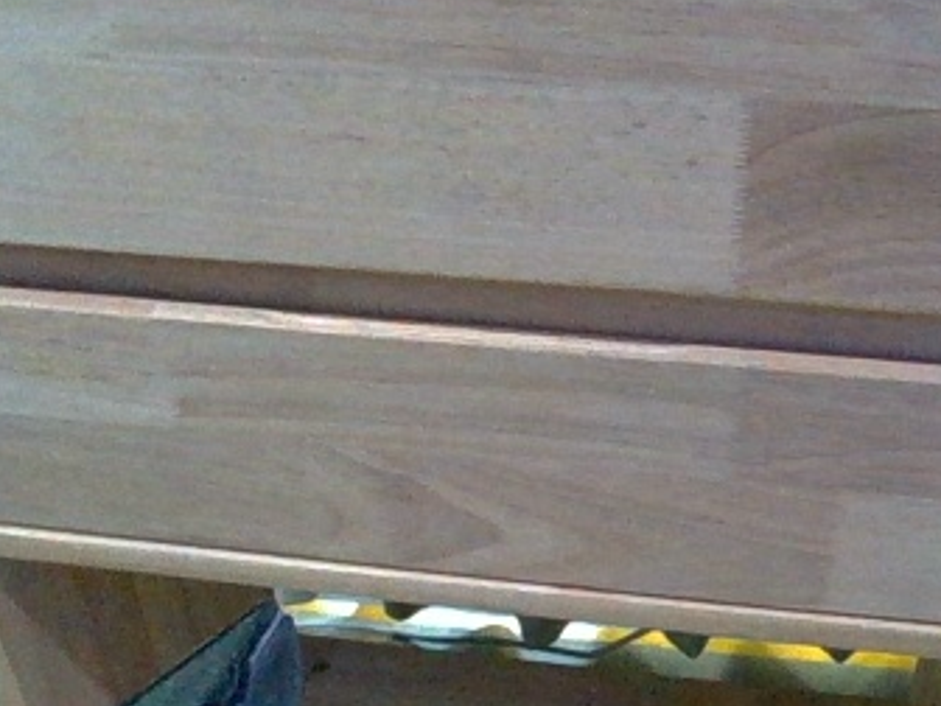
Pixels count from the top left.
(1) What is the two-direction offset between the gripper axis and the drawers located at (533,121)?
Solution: To center the drawers located at (533,121) on the tool axis, the gripper moves 4.7 cm to the left and 4.2 cm down.
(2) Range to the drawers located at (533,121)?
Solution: The camera depth at the drawers located at (533,121) is 41.1 cm.
